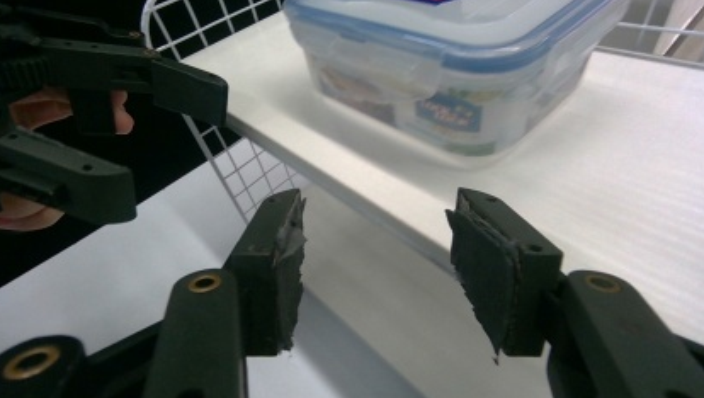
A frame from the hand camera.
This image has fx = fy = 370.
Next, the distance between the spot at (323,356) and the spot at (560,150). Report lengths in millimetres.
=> about 235 millimetres
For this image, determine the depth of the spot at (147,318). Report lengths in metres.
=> about 0.363 metres
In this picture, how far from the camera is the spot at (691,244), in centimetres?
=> about 16.1 centimetres
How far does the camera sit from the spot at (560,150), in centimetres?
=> about 20.9 centimetres
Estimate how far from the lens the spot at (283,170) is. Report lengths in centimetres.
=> about 47.6 centimetres
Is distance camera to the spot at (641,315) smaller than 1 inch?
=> no
